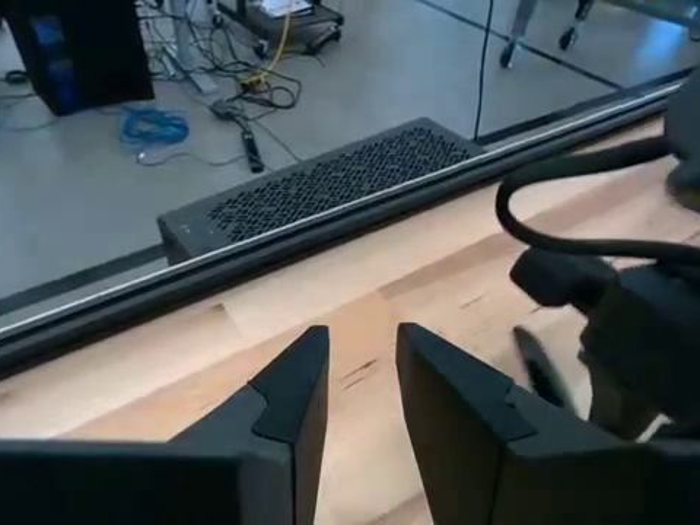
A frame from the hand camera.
Question: What's the camera depth reading for point [86, 280]? Tell me briefly.
Answer: Estimated at 4.6 ft.

Question: Compute the depth of the floor grille seen at [318, 184] in camera coordinates. Answer in a sentence.
Answer: The camera is 2.7 ft from the floor grille seen at [318, 184].

Question: I'm wondering how far point [228, 54] is from point [148, 238]. Answer in a sentence.
Answer: It comes to 4.9 ft.

Question: Looking at this photo, what's the depth of point [148, 238]? Tell me briefly.
Answer: About 5.1 ft from the camera.

Question: In this picture, how far from the camera is point [199, 99]? Answer in a sentence.
Answer: That's 7.4 ft.

Question: Give the depth of point [324, 130] relative to the camera. Tell me briefly.
Answer: Roughly 6.9 ft.

Question: Estimate depth: point [598, 137]. Answer in a sentence.
Answer: The camera is 1.8 ft from point [598, 137].

